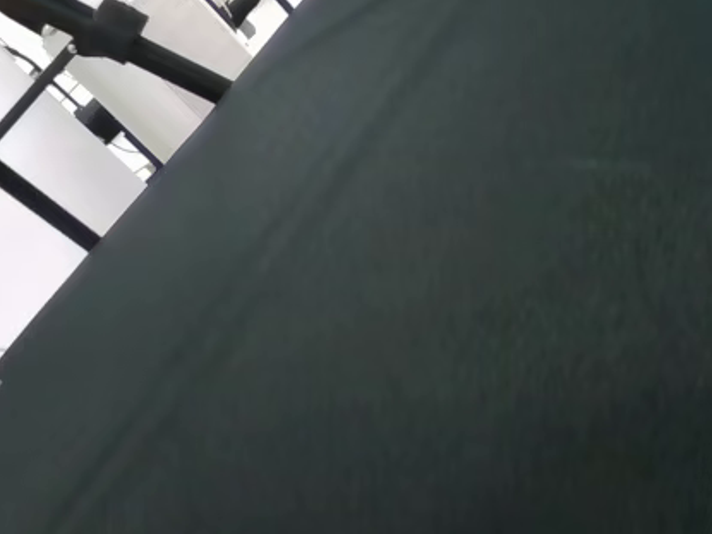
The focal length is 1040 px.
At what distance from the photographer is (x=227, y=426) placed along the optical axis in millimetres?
305

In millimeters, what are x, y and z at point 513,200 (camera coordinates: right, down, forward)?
(43, -18, 283)

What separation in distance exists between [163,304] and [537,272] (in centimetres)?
22.4

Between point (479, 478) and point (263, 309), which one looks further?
point (263, 309)

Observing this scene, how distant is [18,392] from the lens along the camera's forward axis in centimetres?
49.4

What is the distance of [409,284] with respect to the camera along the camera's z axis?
0.290 metres

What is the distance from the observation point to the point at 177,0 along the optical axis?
2.759m

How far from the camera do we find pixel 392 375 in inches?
10.21

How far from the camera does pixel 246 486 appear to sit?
0.887ft

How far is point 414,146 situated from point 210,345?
0.099 meters

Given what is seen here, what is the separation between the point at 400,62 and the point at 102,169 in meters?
2.828

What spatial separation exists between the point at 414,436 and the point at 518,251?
57mm

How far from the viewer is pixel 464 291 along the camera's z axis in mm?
265

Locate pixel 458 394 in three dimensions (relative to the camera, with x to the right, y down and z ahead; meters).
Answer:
(0.023, 0.028, 0.232)

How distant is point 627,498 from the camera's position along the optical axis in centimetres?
17.5

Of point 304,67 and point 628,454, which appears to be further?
point 304,67

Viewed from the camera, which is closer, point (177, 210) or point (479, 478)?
point (479, 478)

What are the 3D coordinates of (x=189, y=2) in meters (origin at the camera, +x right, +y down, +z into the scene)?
(-0.439, -0.699, 2.775)

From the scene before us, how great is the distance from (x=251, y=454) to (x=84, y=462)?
10.7 cm

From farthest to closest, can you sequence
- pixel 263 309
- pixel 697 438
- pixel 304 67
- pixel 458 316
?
pixel 304 67 → pixel 263 309 → pixel 458 316 → pixel 697 438

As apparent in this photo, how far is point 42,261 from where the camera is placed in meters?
2.522

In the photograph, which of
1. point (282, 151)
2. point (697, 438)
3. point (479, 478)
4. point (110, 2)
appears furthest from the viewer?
point (110, 2)

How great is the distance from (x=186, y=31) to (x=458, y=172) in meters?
2.592
